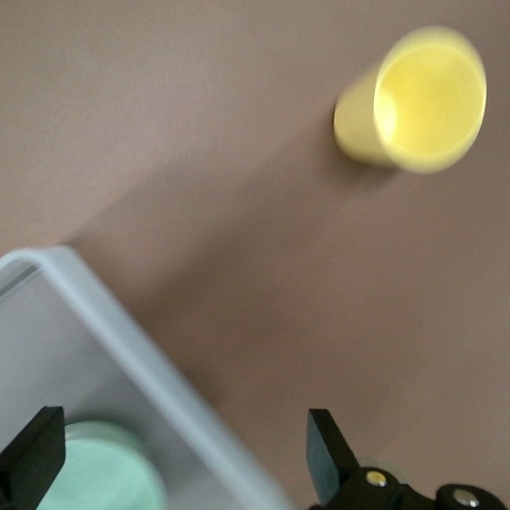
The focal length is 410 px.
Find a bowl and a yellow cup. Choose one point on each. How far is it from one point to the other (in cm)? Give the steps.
Bowl: pixel (98, 473), depth ~ 33.2 cm
Yellow cup: pixel (419, 102), depth ~ 29.1 cm
Gap in the image plane ~ 37.3 cm
Depth gap = 33.2 - 29.1 = 4.1 cm
Straight-line distance = sqrt(gap in the image plane**2 + depth gap**2) = sqrt(37.3**2 + 4.1**2) = 37.5 cm
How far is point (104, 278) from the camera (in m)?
0.32
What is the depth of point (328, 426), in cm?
13.3
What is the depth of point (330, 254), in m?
0.34
